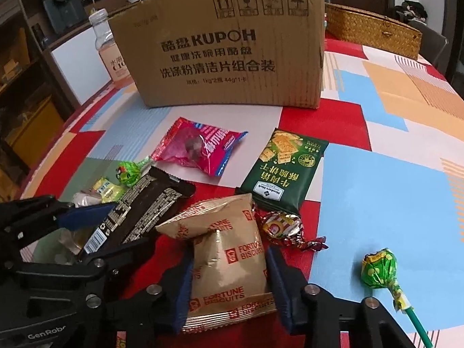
- Which has the lower depth value, the snack bar or the tan biscuit bag?
A. the tan biscuit bag B. the snack bar
- A. the tan biscuit bag
- Which has the lower depth value, the green cracker pack or the foil-wrapped candy?
A. the green cracker pack B. the foil-wrapped candy
- B. the foil-wrapped candy
- Work out how far the cardboard box is from the camera's viewpoint.
A. 6.5 inches B. 13.0 inches C. 3.2 inches D. 1.6 inches
- A. 6.5 inches
- the green cracker pack, width
A. 1.8 inches B. 8.3 inches C. 17.8 inches D. 3.9 inches
- A. 1.8 inches
